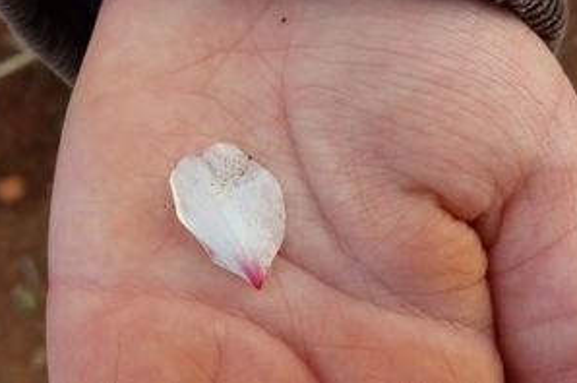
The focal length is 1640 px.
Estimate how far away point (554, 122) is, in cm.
29.3
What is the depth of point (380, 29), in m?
0.293
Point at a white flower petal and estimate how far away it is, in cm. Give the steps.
Position in the image: (231, 209)
Opposite edges: (198, 155), (264, 279)
Span in the image = √((264 − 198)² + (279 − 155)²) = 140 px
Physical span ≈ 2.5 cm
Distance = focal length × physical span ÷ span in the image = 1640 × 2.5 ÷ 140 = 29.3 cm
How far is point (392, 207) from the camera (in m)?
0.285
